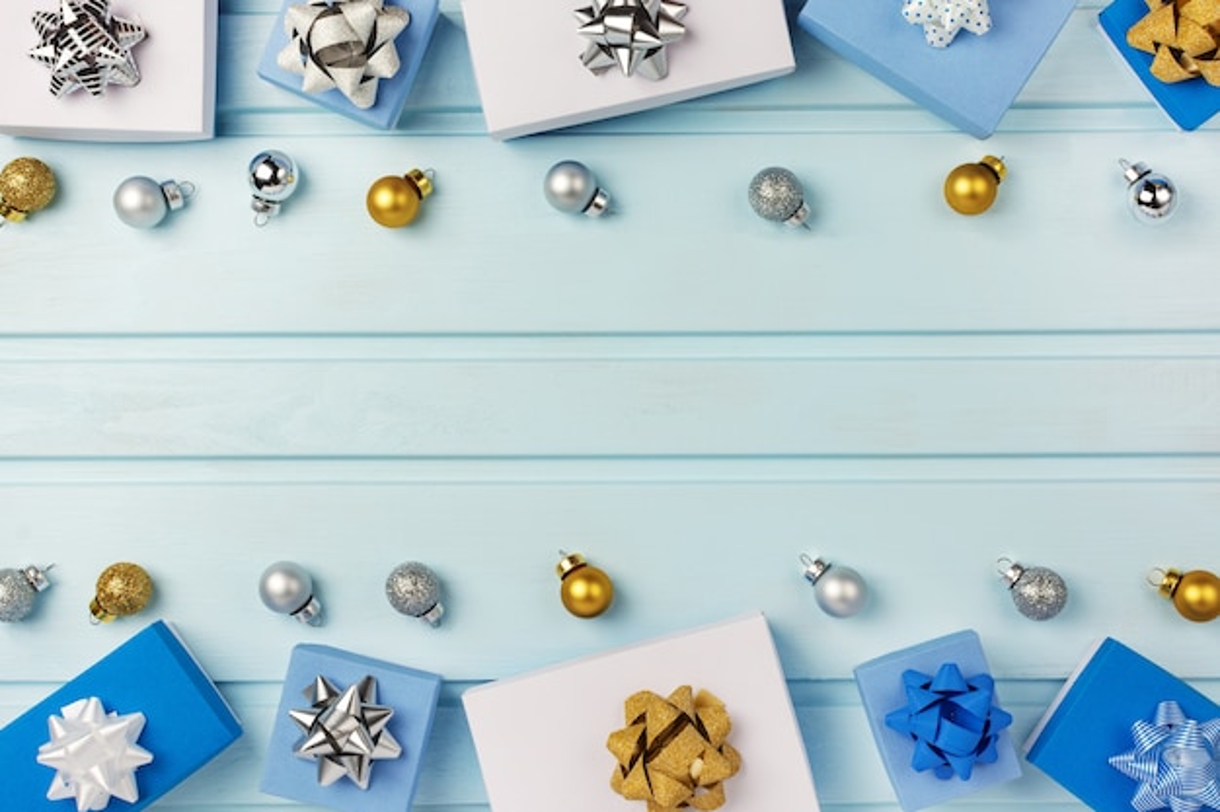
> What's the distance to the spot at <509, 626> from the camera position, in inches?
31.1
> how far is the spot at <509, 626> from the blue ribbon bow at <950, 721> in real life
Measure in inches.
8.1
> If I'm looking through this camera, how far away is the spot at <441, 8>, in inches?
31.0
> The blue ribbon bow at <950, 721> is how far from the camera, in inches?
29.1
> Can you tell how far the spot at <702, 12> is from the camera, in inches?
30.0
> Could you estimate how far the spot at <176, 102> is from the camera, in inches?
30.6
